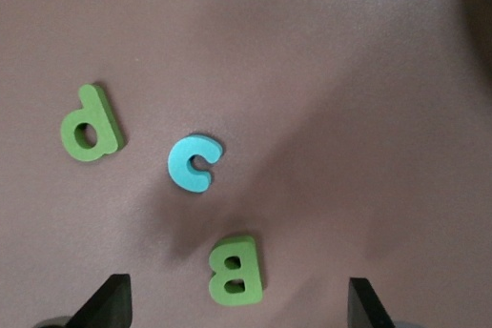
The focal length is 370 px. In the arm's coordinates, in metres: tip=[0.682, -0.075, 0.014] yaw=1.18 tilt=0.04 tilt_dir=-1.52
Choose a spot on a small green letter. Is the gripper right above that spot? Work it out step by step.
Small green letter: at (235, 284)
Going straight down, the gripper lands at: (241, 286)
Error right in the image ≈ -0.004 m
Error up in the image ≈ -0.002 m
Image right, in the arm's axes = (cos(yaw), sin(yaw)) = (cos(1.18), sin(1.18)) = (0.381, 0.925)
Image up, in the arm's axes = (-sin(yaw), cos(yaw)) = (-0.925, 0.381)
Move = error right × image right + error up × image up = -0.004 × (0.381, 0.925) + (-0.002) × (-0.925, 0.381) = (0.000, -0.004) m
Target = tip + move = (0.682, -0.075) + (0.000, -0.004) = (0.682, -0.079) m
Distance to move = √(0.000² + (-0.004)²) = 0.004 m
Lined up (within 0.02 m)? 0.004 < 0.02, so yes
